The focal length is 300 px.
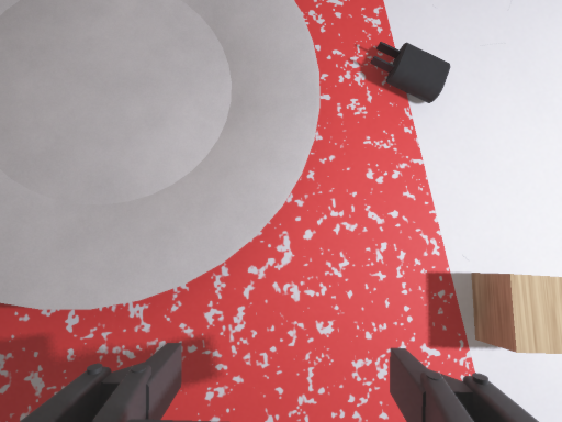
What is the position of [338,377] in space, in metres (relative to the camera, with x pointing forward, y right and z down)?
(0.175, 0.033, 0.097)

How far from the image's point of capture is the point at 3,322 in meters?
0.158

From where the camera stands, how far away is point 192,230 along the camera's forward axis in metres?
0.167

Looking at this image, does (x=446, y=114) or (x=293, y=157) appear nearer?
(x=293, y=157)

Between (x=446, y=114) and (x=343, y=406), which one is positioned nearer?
(x=343, y=406)

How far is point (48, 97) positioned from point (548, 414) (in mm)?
360

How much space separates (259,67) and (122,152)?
0.327 ft

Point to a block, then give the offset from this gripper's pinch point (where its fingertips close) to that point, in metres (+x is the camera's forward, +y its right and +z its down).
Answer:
(518, 311), offset (0.038, 0.129, -0.011)

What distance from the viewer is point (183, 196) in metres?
0.175

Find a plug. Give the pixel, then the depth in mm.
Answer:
[414,70], 199 mm

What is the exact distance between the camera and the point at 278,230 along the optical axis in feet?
0.609

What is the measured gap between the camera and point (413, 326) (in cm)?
18.5

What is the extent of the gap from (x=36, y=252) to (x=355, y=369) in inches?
7.32

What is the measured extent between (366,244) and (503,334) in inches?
3.50

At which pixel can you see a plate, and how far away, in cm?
(144, 141), 18.1 cm

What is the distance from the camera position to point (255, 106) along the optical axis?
18.9cm

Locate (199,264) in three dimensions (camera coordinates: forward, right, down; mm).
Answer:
(162, -44, 29)

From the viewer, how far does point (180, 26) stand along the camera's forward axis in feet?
0.647

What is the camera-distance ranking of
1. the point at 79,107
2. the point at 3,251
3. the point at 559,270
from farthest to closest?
1. the point at 559,270
2. the point at 79,107
3. the point at 3,251

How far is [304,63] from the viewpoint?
192mm
